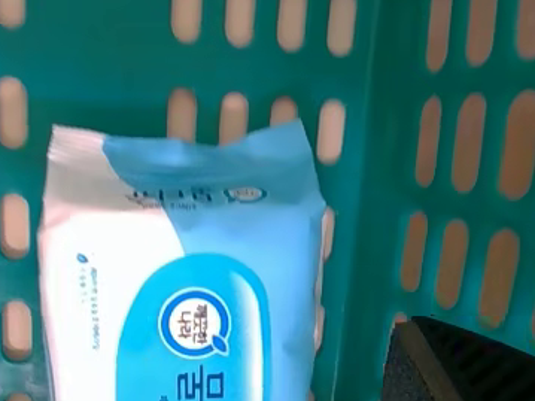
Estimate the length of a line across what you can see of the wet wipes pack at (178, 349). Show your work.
True span ≈ 7.9 cm
Edge pixels: (48, 352), (315, 347)
Span in pixels = √((315 − 48)² + (352 − 347)²) = 267 px
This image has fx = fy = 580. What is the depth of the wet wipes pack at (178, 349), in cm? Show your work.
Distance = focal length × true span / span in pixels = 580 × 7.9 / 267 = 17.2 cm
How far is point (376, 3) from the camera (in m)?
0.200
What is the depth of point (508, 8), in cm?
14.7
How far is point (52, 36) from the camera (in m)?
0.186
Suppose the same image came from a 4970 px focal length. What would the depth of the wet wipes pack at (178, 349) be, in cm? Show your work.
Distance = focal length × true span / span in pixels = 4970 × 7.9 / 267 = 147.1 cm
